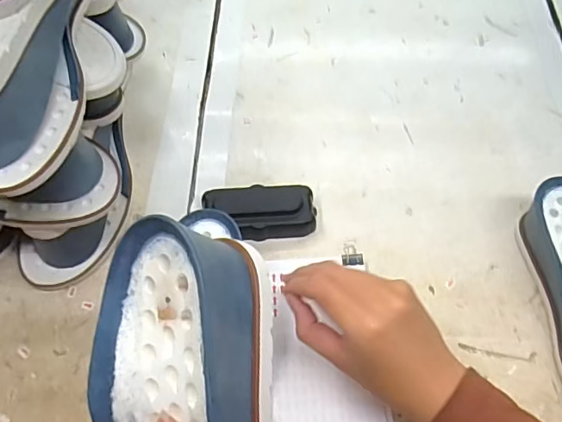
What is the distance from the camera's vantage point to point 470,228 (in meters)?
0.493

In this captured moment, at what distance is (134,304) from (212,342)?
2.05 inches

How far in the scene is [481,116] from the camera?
56.6 centimetres

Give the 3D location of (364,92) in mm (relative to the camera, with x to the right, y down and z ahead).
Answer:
(96, -136, 582)

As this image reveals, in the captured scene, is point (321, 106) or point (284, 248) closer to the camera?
point (284, 248)

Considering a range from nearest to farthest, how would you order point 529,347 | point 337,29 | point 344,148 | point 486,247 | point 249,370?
point 249,370 → point 529,347 → point 486,247 → point 344,148 → point 337,29

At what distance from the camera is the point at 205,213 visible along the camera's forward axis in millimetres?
431

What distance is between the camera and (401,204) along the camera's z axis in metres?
0.506

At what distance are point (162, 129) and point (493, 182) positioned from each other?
1.161ft

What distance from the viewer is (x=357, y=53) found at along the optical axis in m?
0.614

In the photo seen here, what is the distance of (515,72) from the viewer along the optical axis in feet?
1.966

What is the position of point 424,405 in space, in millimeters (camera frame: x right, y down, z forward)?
(93, 126, 331)

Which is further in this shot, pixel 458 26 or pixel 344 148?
pixel 458 26

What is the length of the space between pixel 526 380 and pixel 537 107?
0.310m

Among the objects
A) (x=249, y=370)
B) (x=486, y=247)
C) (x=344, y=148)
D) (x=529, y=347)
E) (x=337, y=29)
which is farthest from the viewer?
(x=337, y=29)

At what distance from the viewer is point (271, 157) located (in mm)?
537

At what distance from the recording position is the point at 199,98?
0.574 meters

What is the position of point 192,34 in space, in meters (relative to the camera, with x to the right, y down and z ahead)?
(-0.111, -0.221, 0.627)

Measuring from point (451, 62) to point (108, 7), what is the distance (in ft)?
1.292

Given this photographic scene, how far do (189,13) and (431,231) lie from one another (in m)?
0.412

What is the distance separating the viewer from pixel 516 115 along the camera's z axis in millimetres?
567

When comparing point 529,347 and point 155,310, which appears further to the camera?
point 529,347

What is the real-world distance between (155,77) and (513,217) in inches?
16.45
